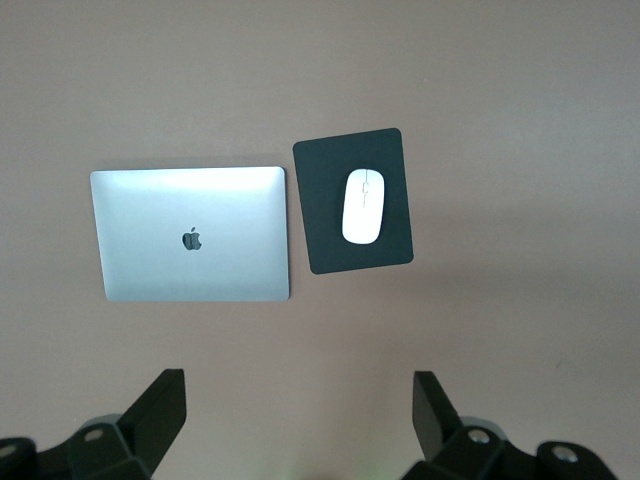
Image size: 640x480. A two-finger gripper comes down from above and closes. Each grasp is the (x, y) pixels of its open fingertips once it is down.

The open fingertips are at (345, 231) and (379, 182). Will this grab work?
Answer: No

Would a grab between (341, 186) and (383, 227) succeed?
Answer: Yes

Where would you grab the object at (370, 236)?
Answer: [[336, 205], [387, 206]]

